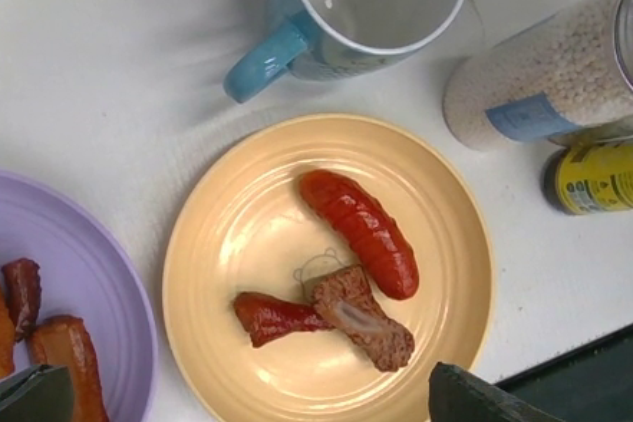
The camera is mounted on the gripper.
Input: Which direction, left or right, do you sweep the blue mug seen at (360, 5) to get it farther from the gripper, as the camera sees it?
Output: Right.
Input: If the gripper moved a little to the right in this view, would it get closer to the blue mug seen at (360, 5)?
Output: Yes.
